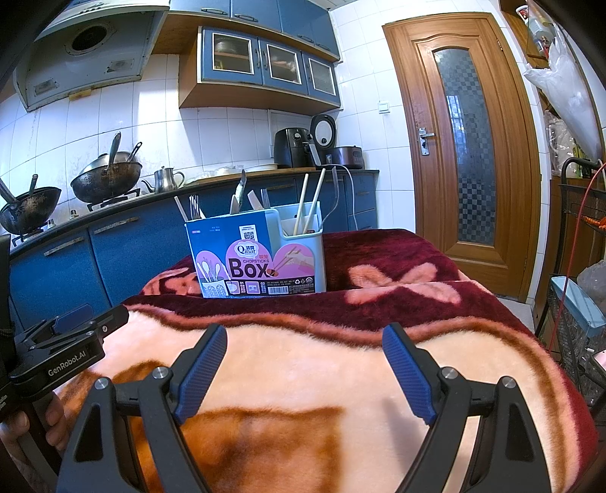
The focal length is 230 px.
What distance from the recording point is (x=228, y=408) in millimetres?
135

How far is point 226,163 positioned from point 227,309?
1.223m

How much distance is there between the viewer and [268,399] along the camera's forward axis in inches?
5.63

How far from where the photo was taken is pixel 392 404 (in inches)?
4.84

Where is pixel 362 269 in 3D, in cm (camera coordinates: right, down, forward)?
(9.0, 1.0, 35.0)

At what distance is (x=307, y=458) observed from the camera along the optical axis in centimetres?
9.6

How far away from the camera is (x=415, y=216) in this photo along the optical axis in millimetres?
1381

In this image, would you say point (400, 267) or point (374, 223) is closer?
point (400, 267)

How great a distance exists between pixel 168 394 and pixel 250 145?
5.006ft

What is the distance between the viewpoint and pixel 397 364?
93 mm

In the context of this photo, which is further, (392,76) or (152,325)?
(392,76)

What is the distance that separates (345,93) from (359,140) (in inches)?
16.08

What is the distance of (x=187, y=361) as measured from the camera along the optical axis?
0.254 feet

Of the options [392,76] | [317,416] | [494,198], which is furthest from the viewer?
[392,76]

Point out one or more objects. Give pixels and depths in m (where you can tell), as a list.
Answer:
- wooden door [470,152]: 0.987 m
- wire rack [570,351]

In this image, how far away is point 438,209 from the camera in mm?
1253

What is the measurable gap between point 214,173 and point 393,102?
1225 millimetres

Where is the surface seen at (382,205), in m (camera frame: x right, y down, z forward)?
(0.555, -0.407, 1.547)
